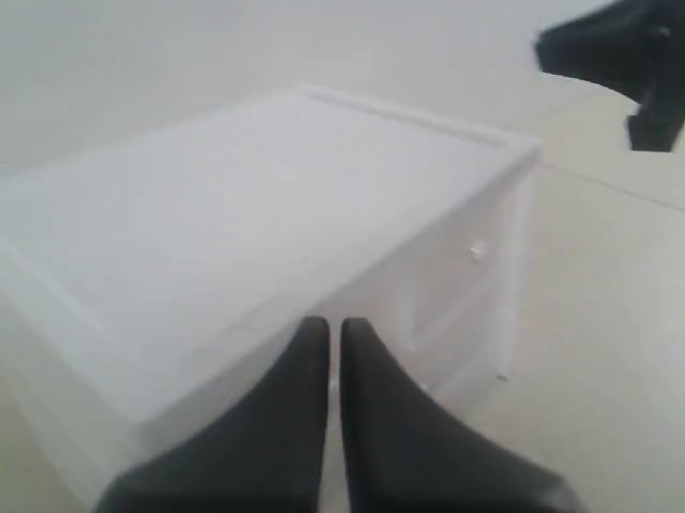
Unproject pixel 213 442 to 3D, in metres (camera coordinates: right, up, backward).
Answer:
(-0.016, -0.026, -0.066)

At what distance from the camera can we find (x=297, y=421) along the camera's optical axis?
72 millimetres

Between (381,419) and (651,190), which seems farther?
(651,190)

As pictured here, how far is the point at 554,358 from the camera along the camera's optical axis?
0.532m

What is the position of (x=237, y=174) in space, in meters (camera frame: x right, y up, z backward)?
(-0.075, 0.042, -0.380)

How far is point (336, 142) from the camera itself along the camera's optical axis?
42.7 centimetres

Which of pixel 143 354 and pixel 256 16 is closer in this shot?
pixel 143 354

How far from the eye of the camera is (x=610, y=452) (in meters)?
0.441

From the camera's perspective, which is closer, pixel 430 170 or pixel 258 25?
pixel 430 170

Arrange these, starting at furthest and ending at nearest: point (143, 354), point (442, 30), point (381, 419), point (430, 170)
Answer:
point (442, 30) → point (430, 170) → point (143, 354) → point (381, 419)

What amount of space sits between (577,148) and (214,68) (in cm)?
69.5

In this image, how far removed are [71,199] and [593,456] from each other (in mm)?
449

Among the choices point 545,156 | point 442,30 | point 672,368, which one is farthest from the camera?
point 545,156

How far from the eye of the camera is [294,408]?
7.6 cm

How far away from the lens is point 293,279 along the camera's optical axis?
0.905ft

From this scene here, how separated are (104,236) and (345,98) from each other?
0.275 metres

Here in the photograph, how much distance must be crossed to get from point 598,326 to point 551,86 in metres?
0.628

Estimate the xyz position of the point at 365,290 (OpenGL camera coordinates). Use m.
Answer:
(0.014, -0.032, -0.292)

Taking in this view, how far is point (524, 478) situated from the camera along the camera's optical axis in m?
0.058

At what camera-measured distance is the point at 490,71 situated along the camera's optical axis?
2.868 feet

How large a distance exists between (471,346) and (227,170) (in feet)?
0.859

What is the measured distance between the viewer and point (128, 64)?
0.536 m

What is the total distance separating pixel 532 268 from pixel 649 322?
0.137 m
